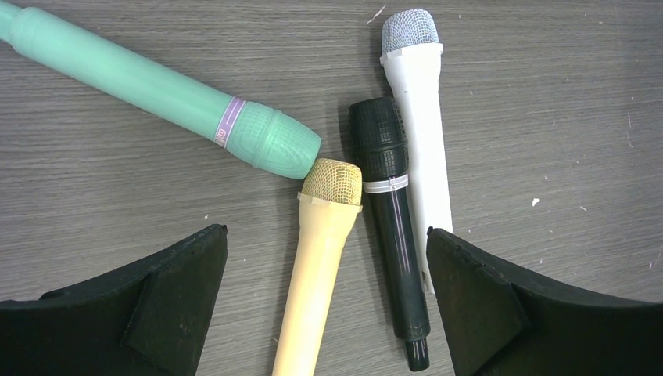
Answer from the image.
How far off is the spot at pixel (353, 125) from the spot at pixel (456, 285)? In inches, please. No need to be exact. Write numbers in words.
Seven inches.
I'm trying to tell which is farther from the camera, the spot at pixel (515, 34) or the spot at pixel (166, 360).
The spot at pixel (515, 34).
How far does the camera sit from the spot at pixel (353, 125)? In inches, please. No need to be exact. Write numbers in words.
Ten inches.
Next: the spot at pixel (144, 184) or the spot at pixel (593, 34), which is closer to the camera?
The spot at pixel (144, 184).
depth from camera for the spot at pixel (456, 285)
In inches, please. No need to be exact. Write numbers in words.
Four inches.
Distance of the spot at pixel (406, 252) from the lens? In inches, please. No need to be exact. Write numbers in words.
Eleven inches.
